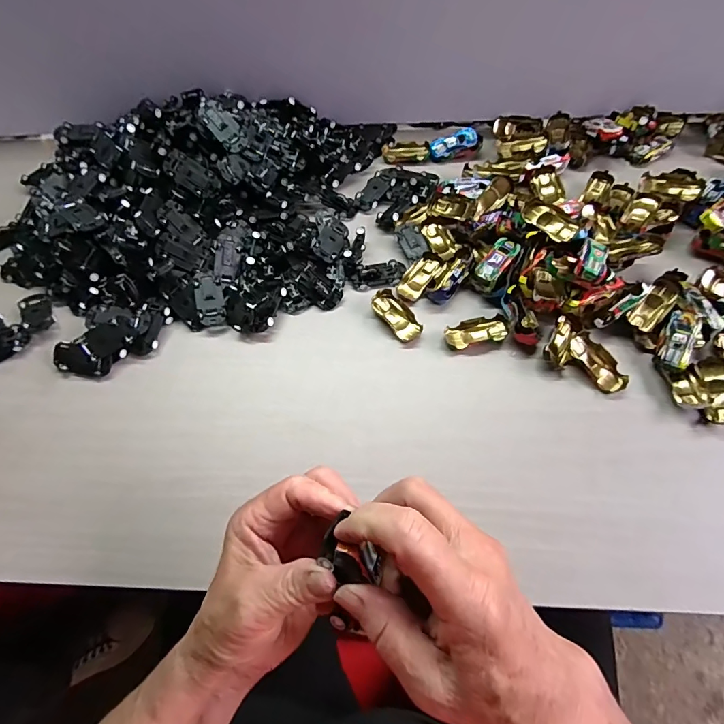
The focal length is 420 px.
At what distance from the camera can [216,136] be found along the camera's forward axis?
480mm

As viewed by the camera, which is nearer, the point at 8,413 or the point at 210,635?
the point at 210,635

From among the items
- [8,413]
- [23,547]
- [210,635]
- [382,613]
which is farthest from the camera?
[8,413]

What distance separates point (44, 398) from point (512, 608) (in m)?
0.47

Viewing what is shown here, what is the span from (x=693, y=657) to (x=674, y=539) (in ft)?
2.76

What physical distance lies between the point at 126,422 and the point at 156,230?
8.28 inches

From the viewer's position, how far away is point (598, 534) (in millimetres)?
359

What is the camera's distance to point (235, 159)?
484 millimetres

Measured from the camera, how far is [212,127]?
0.48m

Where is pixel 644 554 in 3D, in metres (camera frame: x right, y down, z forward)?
(0.225, 0.153, 0.347)

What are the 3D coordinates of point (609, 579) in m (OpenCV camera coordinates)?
(0.192, 0.169, 0.340)

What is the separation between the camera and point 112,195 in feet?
1.51

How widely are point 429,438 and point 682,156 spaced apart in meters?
0.53

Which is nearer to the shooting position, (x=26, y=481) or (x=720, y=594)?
(x=720, y=594)

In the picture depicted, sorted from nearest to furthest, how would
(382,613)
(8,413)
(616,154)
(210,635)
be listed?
1. (382,613)
2. (210,635)
3. (8,413)
4. (616,154)

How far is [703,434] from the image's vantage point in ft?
1.29

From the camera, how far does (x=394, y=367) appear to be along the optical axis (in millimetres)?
437

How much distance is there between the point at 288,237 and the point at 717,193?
0.49 m

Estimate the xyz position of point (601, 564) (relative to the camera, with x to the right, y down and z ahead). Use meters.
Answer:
(0.189, 0.160, 0.345)

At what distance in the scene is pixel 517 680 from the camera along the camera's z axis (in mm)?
181

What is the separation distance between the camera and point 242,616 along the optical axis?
216 mm

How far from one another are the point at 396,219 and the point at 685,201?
0.33 m

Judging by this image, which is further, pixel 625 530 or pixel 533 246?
pixel 533 246
